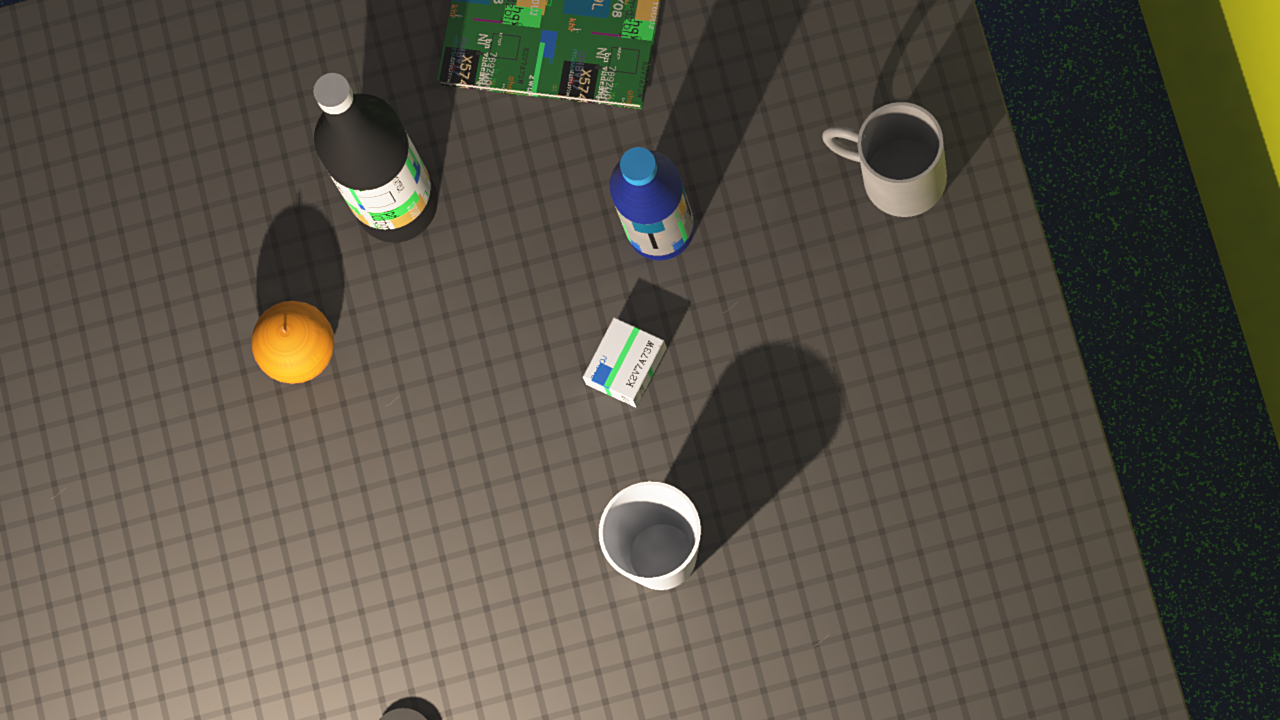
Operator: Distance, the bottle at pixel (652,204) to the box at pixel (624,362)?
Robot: Roughly 0.5 feet.
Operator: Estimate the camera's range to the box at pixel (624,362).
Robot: Roughly 10.6 feet.
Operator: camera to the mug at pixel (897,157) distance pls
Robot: Roughly 10.7 feet.
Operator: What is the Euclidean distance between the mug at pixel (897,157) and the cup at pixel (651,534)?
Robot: Roughly 1.3 feet.
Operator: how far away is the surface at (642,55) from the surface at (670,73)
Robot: Roughly 0.1 feet.
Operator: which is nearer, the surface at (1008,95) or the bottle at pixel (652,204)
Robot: The bottle at pixel (652,204).
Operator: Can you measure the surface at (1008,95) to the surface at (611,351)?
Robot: Roughly 3.0 feet.
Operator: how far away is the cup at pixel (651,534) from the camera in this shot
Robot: Roughly 10.5 feet.
